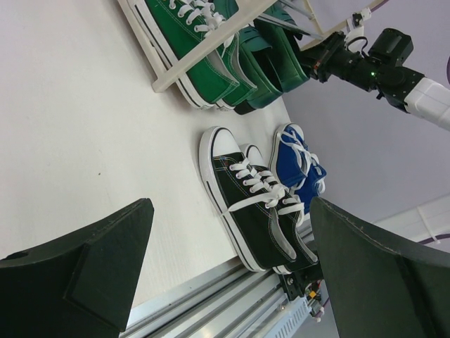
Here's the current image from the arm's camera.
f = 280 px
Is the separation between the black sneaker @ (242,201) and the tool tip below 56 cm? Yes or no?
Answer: Yes
